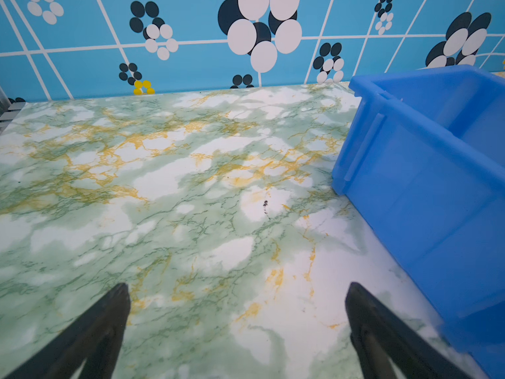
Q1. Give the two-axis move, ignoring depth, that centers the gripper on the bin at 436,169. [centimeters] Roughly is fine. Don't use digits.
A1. right: fourteen centimetres and up: two centimetres

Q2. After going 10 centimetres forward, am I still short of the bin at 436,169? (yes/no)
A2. no

